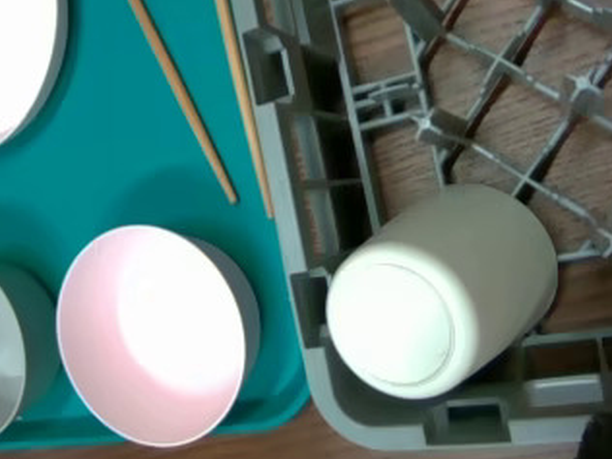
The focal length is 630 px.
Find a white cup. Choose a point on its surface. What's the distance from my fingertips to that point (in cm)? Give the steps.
Where the fingertips would meet: at (272, 445), depth ≈ 9.5 cm
White cup: at (444, 285), depth ≈ 20.2 cm
Ahead = object depth - fingertip depth = 20.2 - 9.5 = 10.7 cm
Right of the fingertips ≈ 5.5 cm
Down from the fingertips ≈ -1.2 cm
Total distance = √(ahead² + right² + down²) = √(10.7² + 5.5² + (-1.2)²) = 12.1 cm
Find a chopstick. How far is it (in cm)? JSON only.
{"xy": [194, 121], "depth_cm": 36.4}
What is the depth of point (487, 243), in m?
0.23
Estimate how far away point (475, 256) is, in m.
0.21
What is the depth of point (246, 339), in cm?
32.1
